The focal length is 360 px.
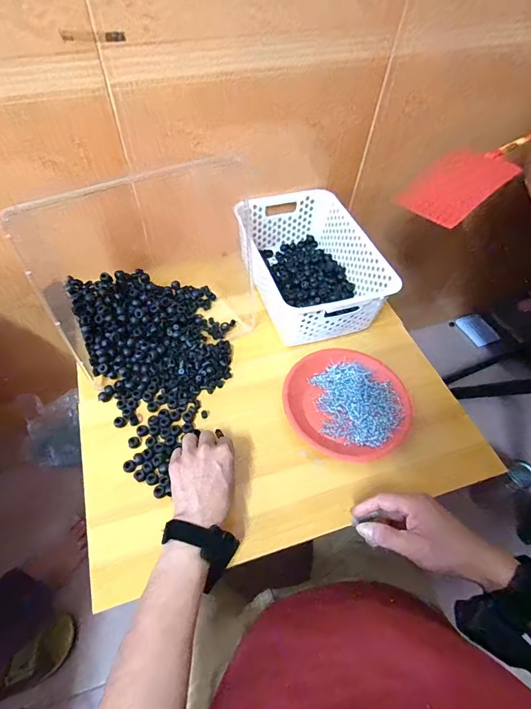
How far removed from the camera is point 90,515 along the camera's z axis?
1.480ft

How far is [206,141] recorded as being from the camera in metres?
0.617

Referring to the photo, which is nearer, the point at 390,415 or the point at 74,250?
the point at 390,415

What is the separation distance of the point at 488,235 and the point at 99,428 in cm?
126.6

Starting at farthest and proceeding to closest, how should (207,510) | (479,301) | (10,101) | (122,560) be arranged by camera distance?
(479,301) > (10,101) > (122,560) > (207,510)

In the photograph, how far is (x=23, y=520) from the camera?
931 millimetres

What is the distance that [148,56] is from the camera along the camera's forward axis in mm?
511

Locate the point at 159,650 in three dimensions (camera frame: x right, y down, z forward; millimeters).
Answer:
(-96, 267, 298)

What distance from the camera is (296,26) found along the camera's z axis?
55.3 cm

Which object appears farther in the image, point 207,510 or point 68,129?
point 68,129

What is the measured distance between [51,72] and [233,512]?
2.093 feet

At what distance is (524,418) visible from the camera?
3.995 feet

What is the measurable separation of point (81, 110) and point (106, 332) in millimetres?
323

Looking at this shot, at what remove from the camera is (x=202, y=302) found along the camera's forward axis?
0.695 meters

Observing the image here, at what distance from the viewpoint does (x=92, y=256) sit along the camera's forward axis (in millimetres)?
666

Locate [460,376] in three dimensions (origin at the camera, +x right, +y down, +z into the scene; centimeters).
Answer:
(78.1, 9.8, 150.2)

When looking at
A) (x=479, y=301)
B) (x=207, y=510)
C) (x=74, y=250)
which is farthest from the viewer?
(x=479, y=301)

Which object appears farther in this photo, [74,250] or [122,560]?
[74,250]

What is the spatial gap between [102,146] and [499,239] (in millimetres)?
1162

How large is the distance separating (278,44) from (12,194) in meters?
0.473

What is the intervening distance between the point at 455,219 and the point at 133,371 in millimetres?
583

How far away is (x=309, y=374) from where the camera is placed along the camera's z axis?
0.605 m

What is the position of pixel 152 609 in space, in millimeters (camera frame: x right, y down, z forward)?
(-107, 242, 316)
